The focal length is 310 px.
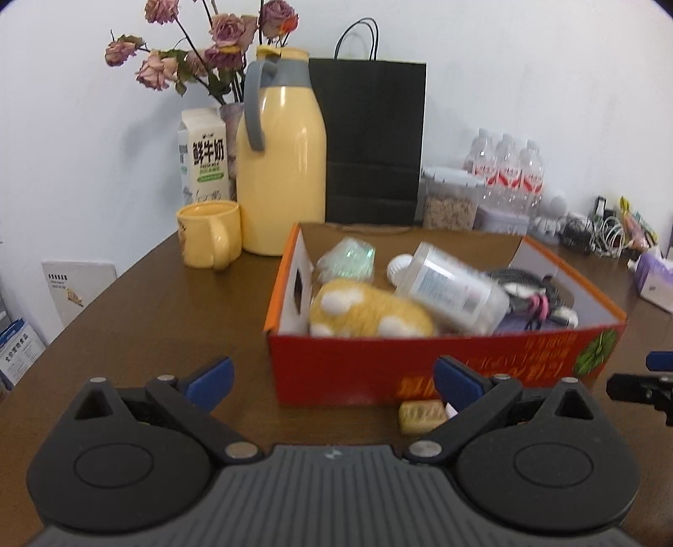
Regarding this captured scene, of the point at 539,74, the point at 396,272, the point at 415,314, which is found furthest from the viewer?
the point at 539,74

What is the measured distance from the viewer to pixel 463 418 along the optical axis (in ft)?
0.232

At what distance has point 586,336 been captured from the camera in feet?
0.651

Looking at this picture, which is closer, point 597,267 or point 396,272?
point 396,272

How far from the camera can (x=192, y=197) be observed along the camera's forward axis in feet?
1.628

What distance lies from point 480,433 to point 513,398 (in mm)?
20

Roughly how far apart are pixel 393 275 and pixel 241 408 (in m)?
0.230

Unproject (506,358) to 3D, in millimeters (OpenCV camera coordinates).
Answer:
(126, 57, 201)

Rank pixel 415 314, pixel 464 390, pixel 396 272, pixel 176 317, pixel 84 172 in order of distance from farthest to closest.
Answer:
pixel 84 172 > pixel 396 272 > pixel 176 317 > pixel 415 314 > pixel 464 390

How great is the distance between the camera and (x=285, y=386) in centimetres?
20.5

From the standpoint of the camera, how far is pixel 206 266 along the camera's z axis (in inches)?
16.52

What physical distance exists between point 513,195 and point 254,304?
581mm

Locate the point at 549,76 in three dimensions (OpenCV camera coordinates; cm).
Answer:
(50.8, -48.5, 49.4)

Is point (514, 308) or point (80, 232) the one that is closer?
point (514, 308)

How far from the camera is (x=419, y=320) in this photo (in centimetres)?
22.0

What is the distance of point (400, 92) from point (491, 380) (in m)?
0.520

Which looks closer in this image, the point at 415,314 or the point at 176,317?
the point at 415,314

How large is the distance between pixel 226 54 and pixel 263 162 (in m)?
0.202

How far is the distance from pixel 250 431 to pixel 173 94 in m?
0.726

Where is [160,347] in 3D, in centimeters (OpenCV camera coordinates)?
(-17.0, 6.5, 26.9)

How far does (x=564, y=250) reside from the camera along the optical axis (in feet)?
1.909

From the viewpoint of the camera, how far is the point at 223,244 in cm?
37.4

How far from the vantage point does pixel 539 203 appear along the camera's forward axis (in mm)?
608
